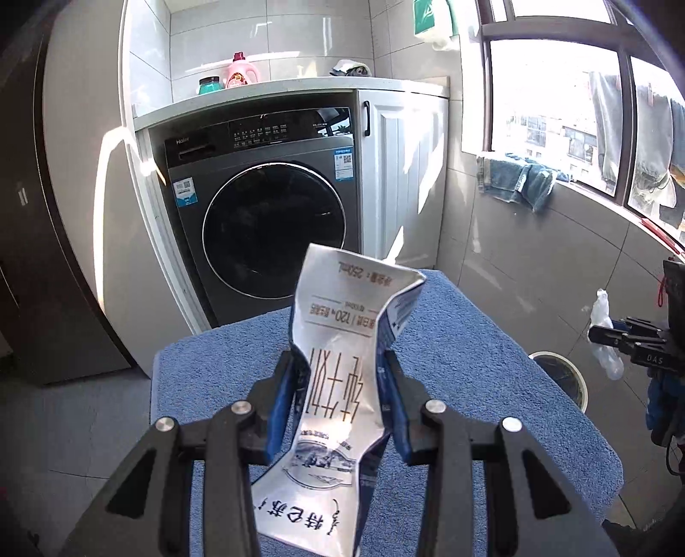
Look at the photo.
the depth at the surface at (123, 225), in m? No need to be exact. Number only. 0.56
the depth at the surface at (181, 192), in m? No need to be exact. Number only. 0.66
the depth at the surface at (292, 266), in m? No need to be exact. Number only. 0.91
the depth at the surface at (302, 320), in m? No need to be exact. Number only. 0.11
